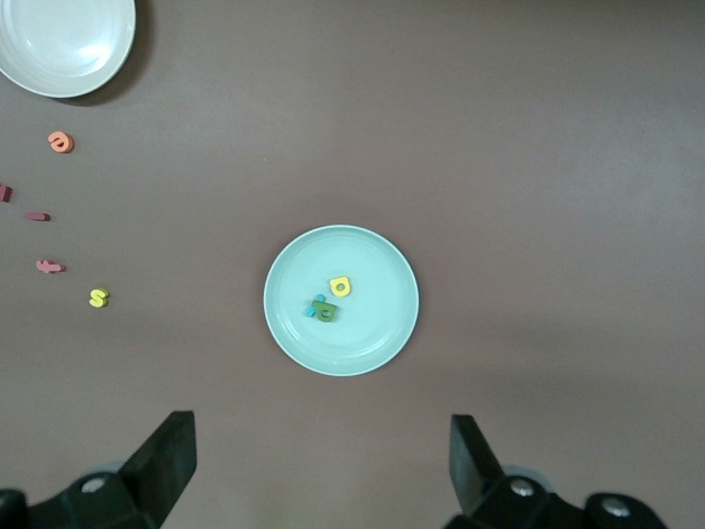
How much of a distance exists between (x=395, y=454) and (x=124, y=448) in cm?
39.6

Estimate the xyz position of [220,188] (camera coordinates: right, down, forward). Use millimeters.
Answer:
(-172, -99, 567)

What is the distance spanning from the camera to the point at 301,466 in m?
0.62

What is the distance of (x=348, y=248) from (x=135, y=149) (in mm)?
306

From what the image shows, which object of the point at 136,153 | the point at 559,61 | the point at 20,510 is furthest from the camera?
the point at 136,153

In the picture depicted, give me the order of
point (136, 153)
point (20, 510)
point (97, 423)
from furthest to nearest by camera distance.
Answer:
1. point (97, 423)
2. point (136, 153)
3. point (20, 510)

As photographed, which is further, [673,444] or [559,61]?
[673,444]

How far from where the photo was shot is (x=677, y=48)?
0.52m

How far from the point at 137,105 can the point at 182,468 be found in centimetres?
54.3

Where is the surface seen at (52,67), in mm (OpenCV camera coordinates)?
(-380, -249, 548)

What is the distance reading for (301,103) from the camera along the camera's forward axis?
545mm

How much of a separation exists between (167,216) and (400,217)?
0.31 m

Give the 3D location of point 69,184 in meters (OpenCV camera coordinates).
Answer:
(-0.377, -0.106, 0.576)

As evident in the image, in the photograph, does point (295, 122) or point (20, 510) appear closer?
point (20, 510)

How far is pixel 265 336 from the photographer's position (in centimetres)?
59.5

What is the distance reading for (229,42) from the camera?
53.9 cm

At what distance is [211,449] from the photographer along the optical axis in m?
0.62

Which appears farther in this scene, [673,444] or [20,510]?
[673,444]

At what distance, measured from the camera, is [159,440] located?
0.13 m

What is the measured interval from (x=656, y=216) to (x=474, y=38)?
0.32m

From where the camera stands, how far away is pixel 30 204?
582 mm

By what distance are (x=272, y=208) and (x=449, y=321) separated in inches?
10.94

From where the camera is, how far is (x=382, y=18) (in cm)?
52.6
